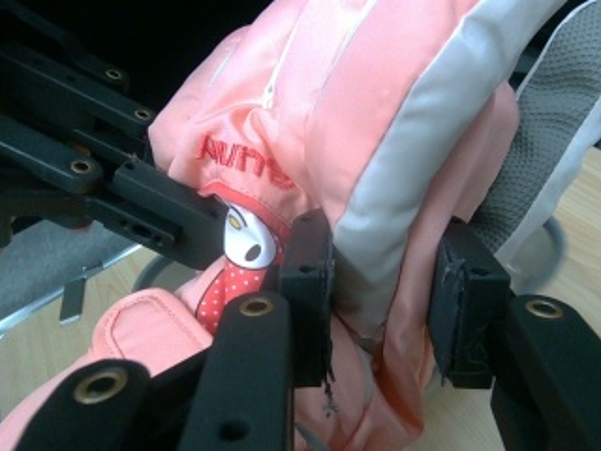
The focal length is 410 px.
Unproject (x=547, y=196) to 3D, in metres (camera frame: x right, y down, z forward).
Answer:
(0.071, -0.008, 0.112)

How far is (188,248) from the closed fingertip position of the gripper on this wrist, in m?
0.056

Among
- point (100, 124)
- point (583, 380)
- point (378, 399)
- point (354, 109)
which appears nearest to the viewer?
point (583, 380)

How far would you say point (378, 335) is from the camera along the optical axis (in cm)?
9.6

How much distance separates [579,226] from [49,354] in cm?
50.2

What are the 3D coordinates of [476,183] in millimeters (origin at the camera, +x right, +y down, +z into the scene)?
(42, -10, 94)

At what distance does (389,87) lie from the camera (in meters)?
0.071

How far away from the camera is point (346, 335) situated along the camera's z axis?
0.094 m

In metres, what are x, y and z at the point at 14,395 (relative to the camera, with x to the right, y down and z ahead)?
(-0.253, 0.151, 0.383)

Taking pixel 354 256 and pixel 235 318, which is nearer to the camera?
pixel 235 318

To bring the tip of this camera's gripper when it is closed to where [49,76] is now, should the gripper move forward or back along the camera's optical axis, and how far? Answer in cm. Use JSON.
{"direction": "forward", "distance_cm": 2.2}

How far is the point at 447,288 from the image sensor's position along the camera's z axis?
78 mm

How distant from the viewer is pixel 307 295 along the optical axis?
0.071 meters

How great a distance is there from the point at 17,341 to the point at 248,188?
16.95 inches

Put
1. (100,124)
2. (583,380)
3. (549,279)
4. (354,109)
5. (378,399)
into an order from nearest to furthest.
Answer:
(583,380) → (354,109) → (378,399) → (100,124) → (549,279)

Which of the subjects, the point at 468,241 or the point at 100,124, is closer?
the point at 468,241

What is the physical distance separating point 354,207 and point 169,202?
62mm

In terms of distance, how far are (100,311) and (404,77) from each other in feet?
1.395

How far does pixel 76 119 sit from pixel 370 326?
0.386 ft

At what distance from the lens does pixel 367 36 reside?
7.4cm

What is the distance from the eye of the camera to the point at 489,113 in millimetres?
81

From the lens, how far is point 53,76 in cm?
13.5

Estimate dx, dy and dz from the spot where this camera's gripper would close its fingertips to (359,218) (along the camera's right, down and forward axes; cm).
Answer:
(-0.7, -0.8, -3.0)

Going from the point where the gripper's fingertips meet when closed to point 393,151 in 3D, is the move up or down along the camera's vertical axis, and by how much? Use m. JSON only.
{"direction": "up", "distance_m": 0.020}

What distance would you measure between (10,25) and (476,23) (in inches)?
5.71

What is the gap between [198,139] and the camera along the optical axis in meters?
0.101
